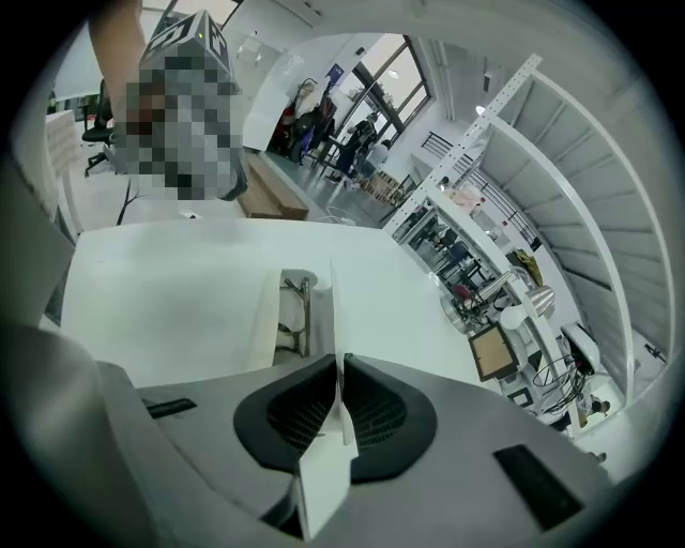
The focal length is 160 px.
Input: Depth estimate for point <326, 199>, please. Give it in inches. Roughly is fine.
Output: 81 inches
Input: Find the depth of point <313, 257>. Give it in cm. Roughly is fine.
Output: 26 centimeters
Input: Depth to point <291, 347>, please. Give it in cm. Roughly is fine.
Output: 14 centimeters
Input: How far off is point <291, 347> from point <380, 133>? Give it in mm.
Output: 5965 millimeters
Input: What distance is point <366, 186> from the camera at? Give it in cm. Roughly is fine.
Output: 457 centimeters
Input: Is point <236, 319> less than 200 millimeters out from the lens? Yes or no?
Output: yes
